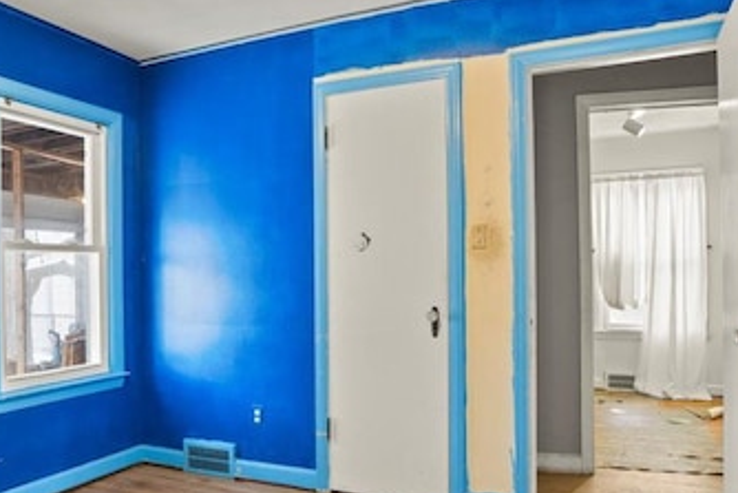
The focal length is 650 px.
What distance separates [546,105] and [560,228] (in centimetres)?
78

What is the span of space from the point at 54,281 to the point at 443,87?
2.45 m

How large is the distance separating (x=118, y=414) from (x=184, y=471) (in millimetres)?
547

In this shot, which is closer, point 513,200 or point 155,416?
point 513,200

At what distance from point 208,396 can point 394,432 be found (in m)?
1.19

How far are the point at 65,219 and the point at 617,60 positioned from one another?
121 inches

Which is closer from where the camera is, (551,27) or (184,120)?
(551,27)

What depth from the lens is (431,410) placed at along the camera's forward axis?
340 cm

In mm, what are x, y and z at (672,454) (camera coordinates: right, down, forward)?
(1950, 1385, 4646)

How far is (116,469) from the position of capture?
3736 millimetres

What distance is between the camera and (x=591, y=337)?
14.2 feet

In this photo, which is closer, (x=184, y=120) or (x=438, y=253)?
(x=438, y=253)

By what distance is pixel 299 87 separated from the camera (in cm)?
378

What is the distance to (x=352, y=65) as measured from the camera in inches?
144

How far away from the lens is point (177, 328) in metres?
4.00

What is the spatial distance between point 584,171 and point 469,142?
130 cm

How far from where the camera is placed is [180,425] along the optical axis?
394 cm

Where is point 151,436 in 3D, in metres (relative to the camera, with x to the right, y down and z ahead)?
(-1.42, 1.24, 4.01)

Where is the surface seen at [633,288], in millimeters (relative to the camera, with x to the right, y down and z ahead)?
(2622, 457, 7265)

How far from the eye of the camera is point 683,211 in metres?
7.16

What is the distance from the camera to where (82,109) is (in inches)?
143
